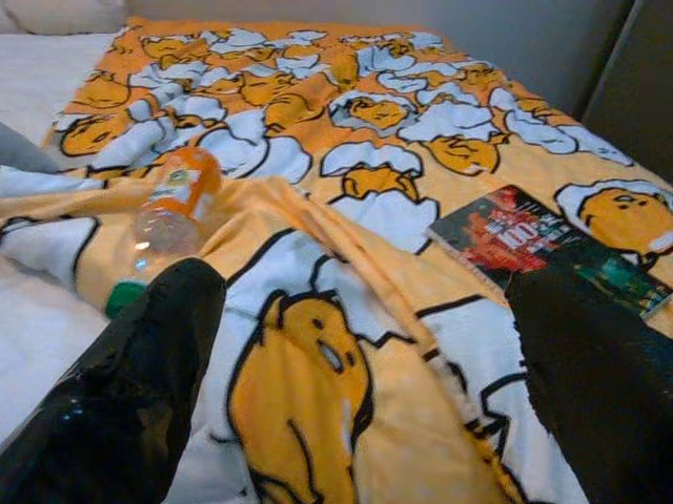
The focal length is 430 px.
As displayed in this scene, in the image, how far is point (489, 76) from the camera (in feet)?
3.017

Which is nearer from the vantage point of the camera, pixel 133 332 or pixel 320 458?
pixel 133 332

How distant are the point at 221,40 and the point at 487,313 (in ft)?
3.352

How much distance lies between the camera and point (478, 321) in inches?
13.48

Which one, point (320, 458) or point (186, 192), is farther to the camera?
point (186, 192)

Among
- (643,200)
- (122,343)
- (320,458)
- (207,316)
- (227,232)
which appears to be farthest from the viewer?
(643,200)

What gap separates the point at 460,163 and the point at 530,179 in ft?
0.305

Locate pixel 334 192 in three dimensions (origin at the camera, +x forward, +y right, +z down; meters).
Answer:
(0.511, -0.001, -0.067)

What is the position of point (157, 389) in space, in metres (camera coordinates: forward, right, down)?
(0.067, -0.028, 0.022)

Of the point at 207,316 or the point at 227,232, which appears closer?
the point at 207,316

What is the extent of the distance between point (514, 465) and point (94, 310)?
0.356 metres

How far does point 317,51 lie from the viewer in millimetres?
1033

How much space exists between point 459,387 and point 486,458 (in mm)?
50

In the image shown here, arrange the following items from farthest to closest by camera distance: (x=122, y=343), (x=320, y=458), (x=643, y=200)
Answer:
(x=643, y=200) → (x=320, y=458) → (x=122, y=343)

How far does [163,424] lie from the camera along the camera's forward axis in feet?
0.221

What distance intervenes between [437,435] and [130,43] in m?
1.096

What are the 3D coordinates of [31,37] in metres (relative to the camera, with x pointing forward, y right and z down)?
(1.061, -0.752, -0.526)

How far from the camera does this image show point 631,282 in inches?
16.12

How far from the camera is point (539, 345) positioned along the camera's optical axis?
8.9 cm

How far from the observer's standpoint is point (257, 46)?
103.8 cm

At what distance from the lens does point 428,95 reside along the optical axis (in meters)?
0.815

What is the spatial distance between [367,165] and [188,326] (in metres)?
0.508

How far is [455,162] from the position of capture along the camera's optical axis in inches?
23.12
